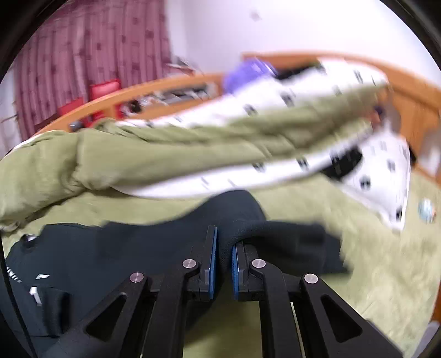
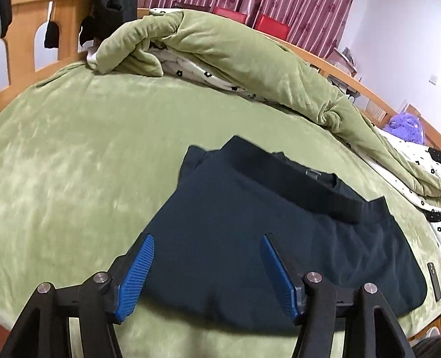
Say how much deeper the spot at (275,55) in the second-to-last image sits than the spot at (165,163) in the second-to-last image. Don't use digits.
thirty-six centimetres
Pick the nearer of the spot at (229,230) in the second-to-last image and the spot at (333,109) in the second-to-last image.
the spot at (229,230) in the second-to-last image
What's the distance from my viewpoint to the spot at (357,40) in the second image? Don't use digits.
one hundred seventy-two centimetres
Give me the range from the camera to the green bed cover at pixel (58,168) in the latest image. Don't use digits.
twenty-six centimetres
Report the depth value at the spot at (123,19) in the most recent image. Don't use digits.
fifty-two centimetres
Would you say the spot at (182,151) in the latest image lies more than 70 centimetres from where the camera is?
nope
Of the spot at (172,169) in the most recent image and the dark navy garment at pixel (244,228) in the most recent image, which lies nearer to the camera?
the dark navy garment at pixel (244,228) in the most recent image
